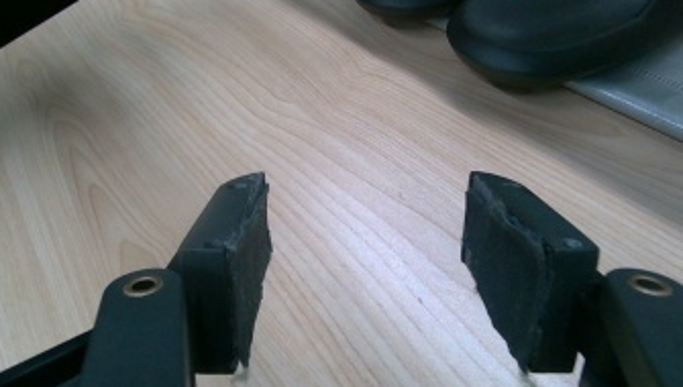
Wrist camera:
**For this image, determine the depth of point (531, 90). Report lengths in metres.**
0.245 m

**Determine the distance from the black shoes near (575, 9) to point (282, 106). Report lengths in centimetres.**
17.0 cm

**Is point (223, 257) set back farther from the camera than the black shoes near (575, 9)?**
No

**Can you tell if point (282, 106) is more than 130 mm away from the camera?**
Yes

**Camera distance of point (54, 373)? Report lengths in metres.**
0.062 m

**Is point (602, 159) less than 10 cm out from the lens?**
No

